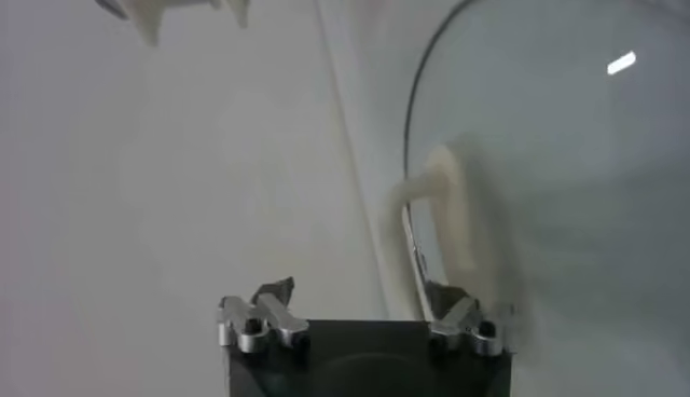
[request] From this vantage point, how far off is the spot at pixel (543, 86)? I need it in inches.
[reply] It's 6 in away.
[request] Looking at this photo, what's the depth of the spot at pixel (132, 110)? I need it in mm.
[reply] Roughly 546 mm from the viewpoint.
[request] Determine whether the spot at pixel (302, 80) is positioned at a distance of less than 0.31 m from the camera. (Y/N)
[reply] N
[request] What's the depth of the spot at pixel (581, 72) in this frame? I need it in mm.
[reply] Depth: 143 mm.
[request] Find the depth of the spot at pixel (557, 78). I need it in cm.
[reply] Its depth is about 15 cm.
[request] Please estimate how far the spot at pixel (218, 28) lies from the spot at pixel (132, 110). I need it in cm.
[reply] I'd say 19 cm.
